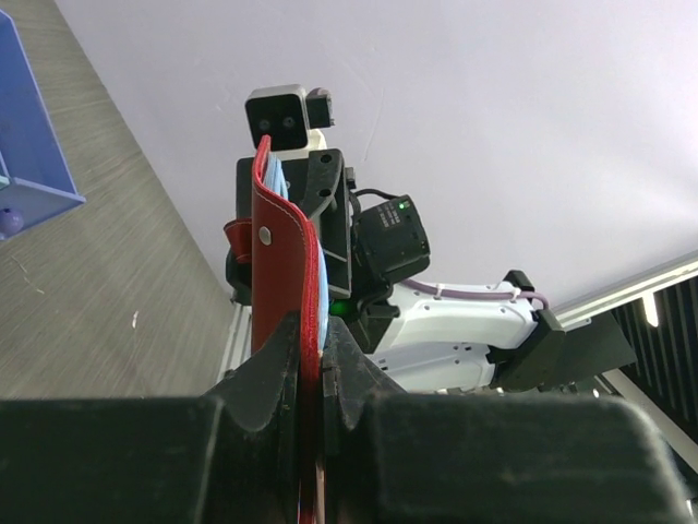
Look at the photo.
State how much farther from the camera the surface at x=459, y=273 is than the surface at x=59, y=80.
(A) 337 millimeters
(B) 717 millimeters
(C) 75 millimeters
(D) 158 millimeters
A
State how much farther from the camera the surface at x=238, y=119 is than the surface at x=167, y=381.
(A) 46 millimeters
(B) 449 millimeters
(C) 210 millimeters
(D) 98 millimeters
C
State how much farther from the camera the surface at x=687, y=445 is than the surface at x=351, y=307.
(A) 1782 millimeters
(B) 876 millimeters
(C) 3622 millimeters
(D) 7365 millimeters
C
More than 9000 millimeters between the camera and the surface at x=649, y=337?
(A) No
(B) Yes
A
